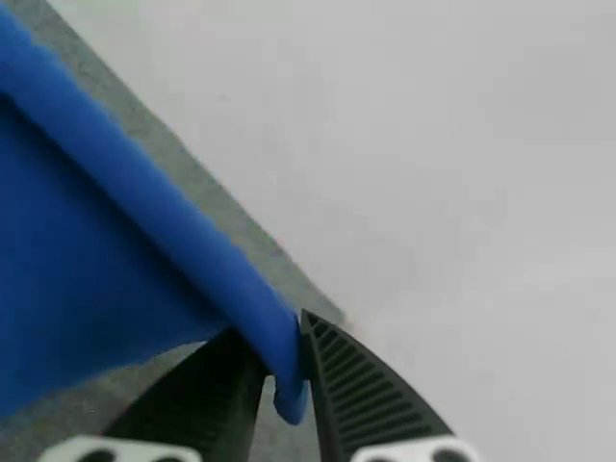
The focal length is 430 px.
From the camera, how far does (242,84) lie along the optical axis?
500mm

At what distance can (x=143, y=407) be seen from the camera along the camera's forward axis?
8.5 cm

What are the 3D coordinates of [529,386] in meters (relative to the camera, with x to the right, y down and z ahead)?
(0.262, 0.191, 0.536)

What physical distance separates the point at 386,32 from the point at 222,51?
0.580 ft

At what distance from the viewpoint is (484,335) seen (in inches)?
23.01

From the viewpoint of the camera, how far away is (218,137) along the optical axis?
0.55 meters

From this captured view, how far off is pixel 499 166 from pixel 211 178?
35.9 cm

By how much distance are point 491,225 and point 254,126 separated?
0.34 meters

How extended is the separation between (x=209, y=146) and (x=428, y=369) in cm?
42.5

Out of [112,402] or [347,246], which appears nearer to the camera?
[112,402]

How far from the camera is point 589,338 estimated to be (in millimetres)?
520

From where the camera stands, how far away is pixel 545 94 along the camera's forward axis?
45.1 centimetres

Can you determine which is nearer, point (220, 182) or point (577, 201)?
point (577, 201)

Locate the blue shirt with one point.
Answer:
(106, 260)

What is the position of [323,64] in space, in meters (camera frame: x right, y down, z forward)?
(0.007, -0.181, 0.472)

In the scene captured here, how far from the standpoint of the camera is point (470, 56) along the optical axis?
439 mm

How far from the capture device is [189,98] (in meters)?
0.52

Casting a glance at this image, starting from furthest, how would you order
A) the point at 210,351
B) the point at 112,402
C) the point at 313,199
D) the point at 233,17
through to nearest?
the point at 313,199 > the point at 233,17 > the point at 112,402 > the point at 210,351
